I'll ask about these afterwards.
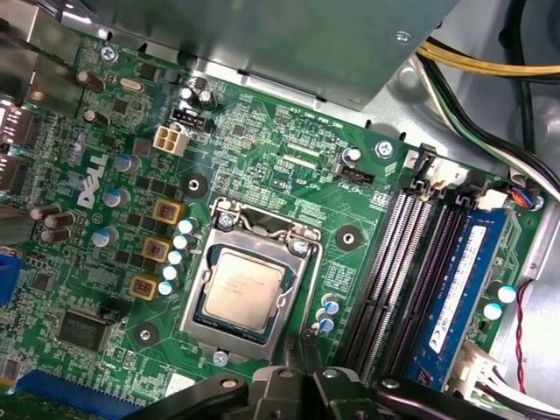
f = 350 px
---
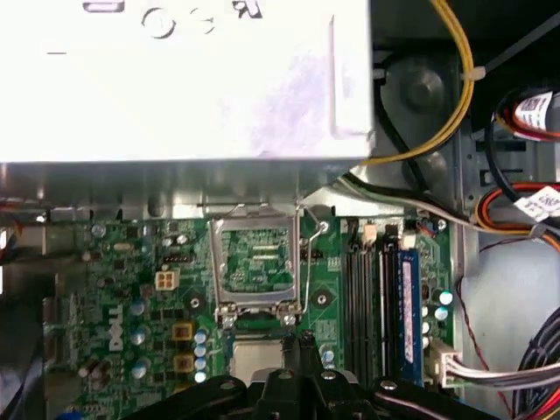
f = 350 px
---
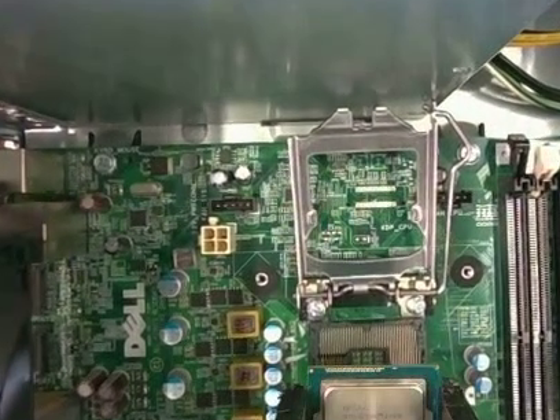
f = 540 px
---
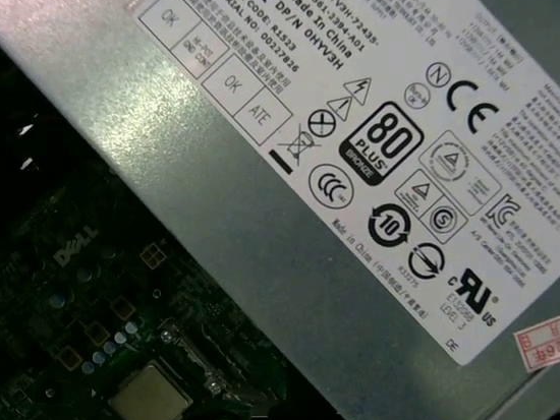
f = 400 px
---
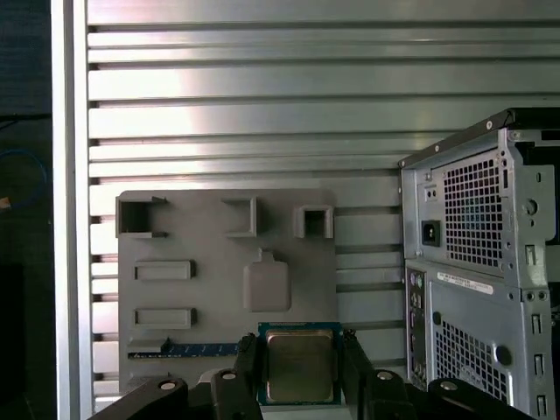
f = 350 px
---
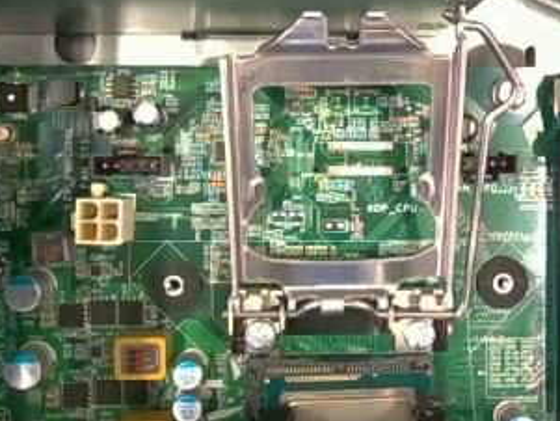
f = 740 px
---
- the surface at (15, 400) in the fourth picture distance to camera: 0.20 metres
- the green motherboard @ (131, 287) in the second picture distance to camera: 0.20 metres
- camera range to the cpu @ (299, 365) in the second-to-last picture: 0.15 metres
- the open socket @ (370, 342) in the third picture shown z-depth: 0.20 metres
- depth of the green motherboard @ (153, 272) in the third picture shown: 0.20 metres
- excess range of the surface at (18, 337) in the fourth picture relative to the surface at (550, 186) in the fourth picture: 0.14 metres
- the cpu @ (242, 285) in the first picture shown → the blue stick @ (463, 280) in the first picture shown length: 0.09 metres
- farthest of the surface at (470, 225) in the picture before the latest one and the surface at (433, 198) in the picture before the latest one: the surface at (433, 198) in the picture before the latest one
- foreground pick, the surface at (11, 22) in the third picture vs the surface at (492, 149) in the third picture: the surface at (11, 22) in the third picture
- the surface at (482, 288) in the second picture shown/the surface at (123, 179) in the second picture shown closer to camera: the surface at (123, 179) in the second picture shown
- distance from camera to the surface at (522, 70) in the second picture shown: 0.18 metres
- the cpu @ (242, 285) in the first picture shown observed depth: 0.16 metres
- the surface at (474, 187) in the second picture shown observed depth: 0.22 metres
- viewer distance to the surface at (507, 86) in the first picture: 0.16 metres
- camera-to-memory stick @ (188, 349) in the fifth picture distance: 0.33 metres
